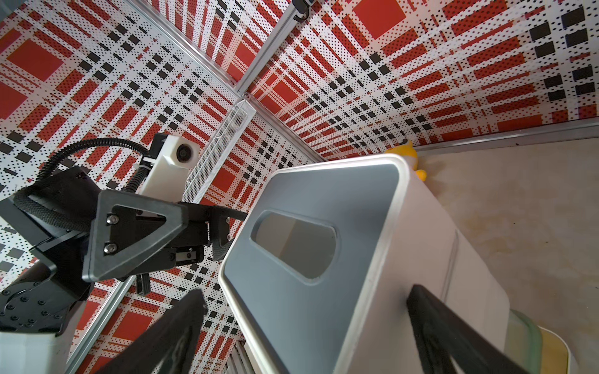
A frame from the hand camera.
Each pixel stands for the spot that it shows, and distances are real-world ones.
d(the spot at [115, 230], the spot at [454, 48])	54.6 centimetres
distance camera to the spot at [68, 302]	23.0 centimetres
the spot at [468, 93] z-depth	44.3 centimetres
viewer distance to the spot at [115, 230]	16.6 centimetres
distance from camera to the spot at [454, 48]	38.1 centimetres
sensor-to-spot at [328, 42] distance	46.8 centimetres
